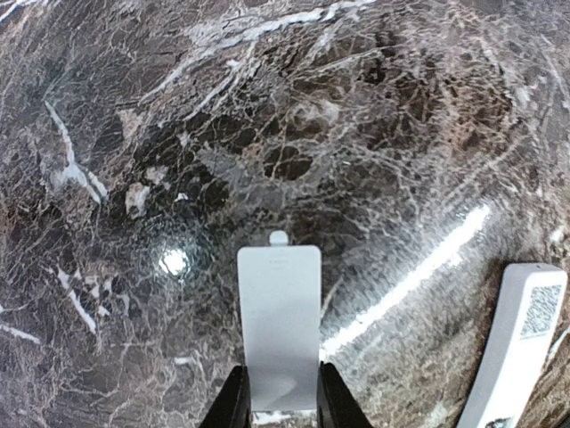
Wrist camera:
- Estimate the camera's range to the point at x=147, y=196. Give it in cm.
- Depth: 13.0 cm.
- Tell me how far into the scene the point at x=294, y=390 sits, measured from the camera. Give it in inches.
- The point at x=294, y=390 sits about 3.7 in away.
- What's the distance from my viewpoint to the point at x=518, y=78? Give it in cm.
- Estimated at 11.6 cm.
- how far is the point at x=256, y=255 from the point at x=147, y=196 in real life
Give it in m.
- Just about 0.070 m.
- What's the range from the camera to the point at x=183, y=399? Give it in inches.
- 5.5 in, roughly.
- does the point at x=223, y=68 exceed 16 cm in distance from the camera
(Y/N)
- N
